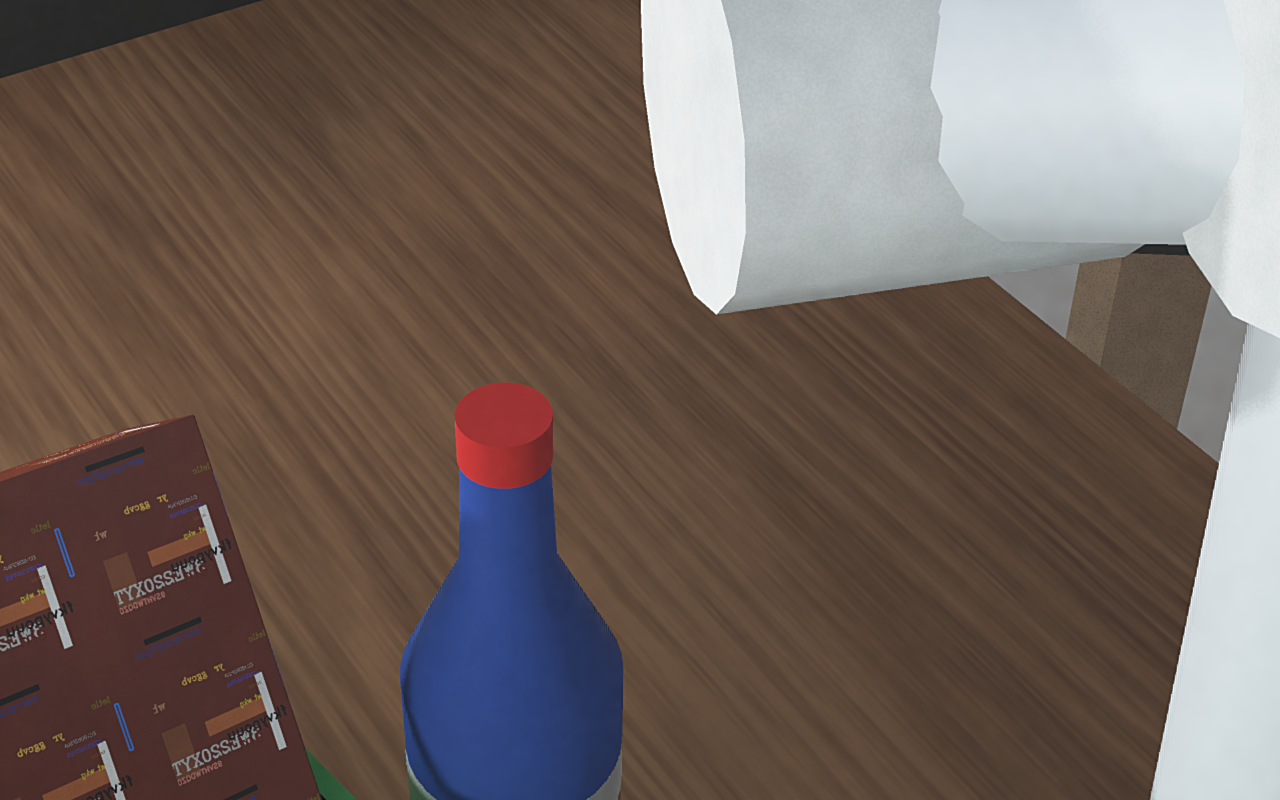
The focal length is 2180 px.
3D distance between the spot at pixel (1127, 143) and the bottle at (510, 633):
277mm
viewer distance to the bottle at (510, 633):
699mm
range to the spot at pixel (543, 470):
669mm
